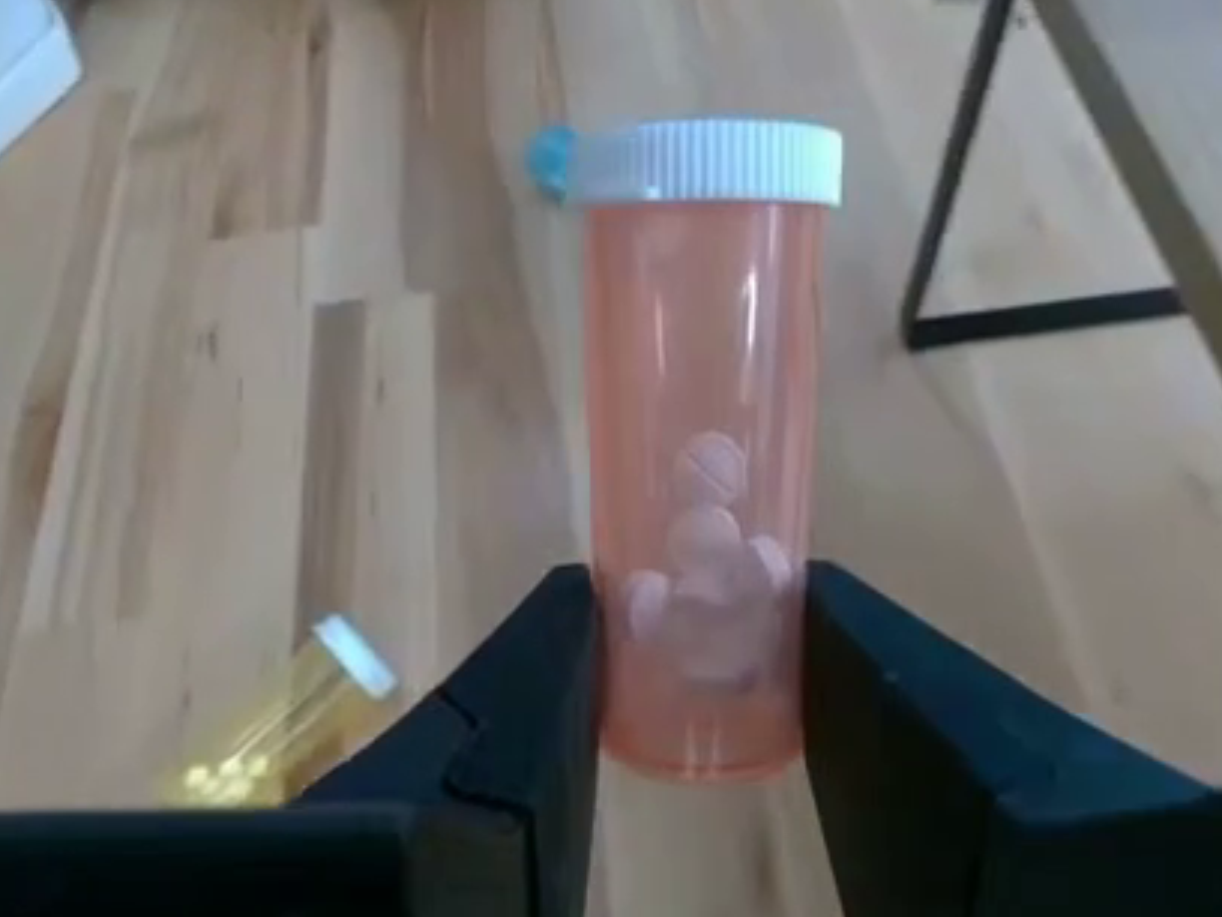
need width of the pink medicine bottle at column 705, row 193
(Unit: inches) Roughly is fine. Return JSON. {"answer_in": 1}
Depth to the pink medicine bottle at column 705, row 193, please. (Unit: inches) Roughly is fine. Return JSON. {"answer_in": 4}
